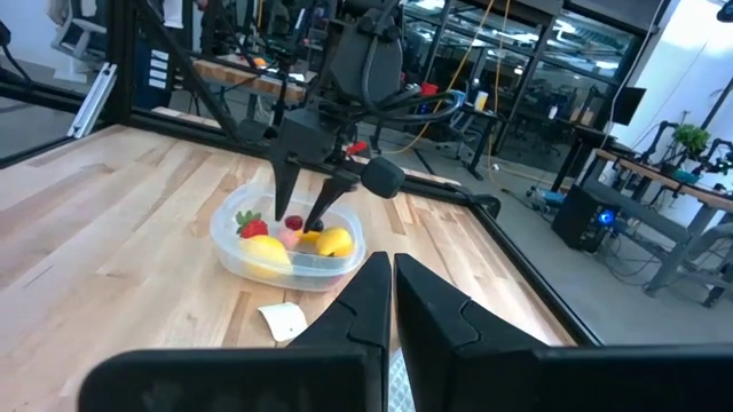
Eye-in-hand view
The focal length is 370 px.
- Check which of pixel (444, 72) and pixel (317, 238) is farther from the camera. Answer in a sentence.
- In terms of distance to the camera, between pixel (444, 72) and pixel (317, 238) the larger belongs to pixel (444, 72).
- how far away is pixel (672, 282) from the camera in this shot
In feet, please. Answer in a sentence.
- The estimated depth of pixel (672, 282) from the camera is 10.0 ft.
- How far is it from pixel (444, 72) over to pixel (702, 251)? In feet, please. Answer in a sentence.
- The straight-line distance between pixel (444, 72) and pixel (702, 251) is 9.6 ft.
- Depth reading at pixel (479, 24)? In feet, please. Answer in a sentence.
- The distance from the camera to pixel (479, 24) is 13.8 ft.
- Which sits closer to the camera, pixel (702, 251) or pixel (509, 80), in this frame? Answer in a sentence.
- Of pixel (702, 251) and pixel (509, 80), the lower depth value goes to pixel (702, 251).
